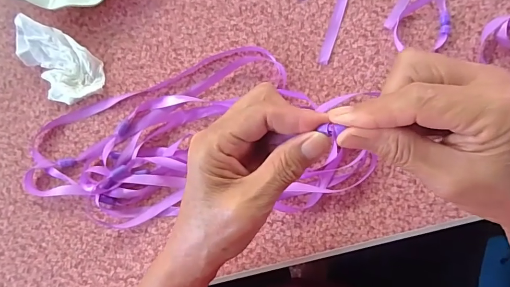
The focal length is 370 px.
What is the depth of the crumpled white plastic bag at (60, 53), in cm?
37.1
